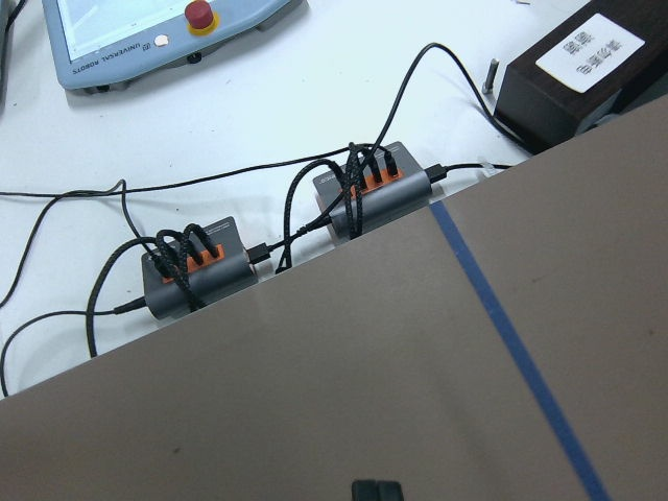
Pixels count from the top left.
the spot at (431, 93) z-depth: 49.4 centimetres
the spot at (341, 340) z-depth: 30.9 centimetres
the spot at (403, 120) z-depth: 48.5 centimetres
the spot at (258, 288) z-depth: 32.9 centimetres
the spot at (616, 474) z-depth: 26.3 centimetres
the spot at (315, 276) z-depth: 32.8 centimetres
